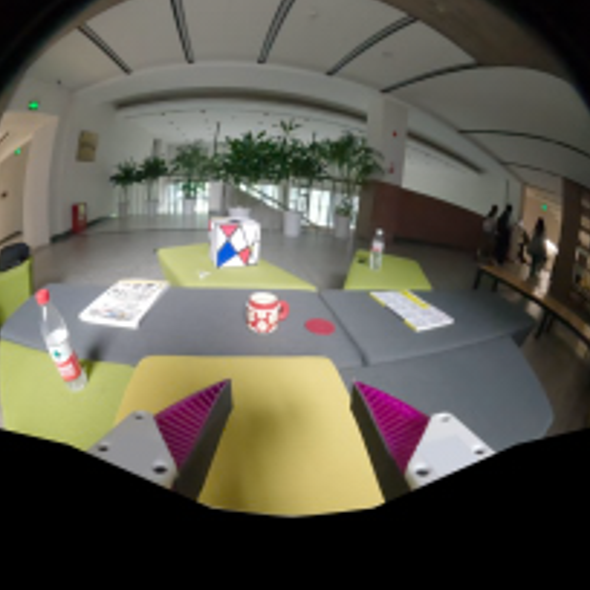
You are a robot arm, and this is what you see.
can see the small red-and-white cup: Yes.
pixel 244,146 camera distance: 3.23 m.
